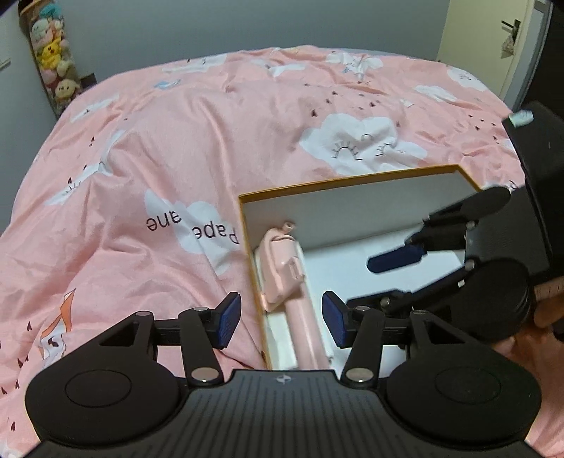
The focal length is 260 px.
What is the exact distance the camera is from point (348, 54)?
780 millimetres

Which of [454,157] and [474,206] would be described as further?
[454,157]

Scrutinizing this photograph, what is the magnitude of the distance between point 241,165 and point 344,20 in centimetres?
195.0

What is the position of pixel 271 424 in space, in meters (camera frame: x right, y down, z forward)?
(-0.002, 0.038, 0.043)

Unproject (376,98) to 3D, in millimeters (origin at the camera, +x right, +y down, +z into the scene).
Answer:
(203, -301, 496)

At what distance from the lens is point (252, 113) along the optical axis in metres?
0.389

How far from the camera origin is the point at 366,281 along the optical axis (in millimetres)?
326

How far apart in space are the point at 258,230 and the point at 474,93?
98.9 cm

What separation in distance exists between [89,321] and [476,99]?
116.0 centimetres

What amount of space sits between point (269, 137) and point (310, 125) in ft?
0.291

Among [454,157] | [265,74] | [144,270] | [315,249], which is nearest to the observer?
[144,270]

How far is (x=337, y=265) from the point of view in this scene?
0.343 m

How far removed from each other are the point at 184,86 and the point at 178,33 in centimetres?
132.7

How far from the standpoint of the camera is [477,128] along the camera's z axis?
21.61 inches

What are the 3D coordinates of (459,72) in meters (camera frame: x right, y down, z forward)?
(0.747, -0.691, 0.767)

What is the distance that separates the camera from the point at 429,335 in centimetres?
8.6

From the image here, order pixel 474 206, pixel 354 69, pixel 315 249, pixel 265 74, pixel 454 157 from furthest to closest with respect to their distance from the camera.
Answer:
pixel 354 69 > pixel 265 74 > pixel 454 157 > pixel 315 249 > pixel 474 206

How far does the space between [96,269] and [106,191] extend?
0.101 m

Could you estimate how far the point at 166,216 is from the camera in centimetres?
30.2

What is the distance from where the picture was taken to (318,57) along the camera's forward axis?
2.373 feet

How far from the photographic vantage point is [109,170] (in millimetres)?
313

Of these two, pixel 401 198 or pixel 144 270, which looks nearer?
pixel 144 270

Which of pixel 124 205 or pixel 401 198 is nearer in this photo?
pixel 124 205
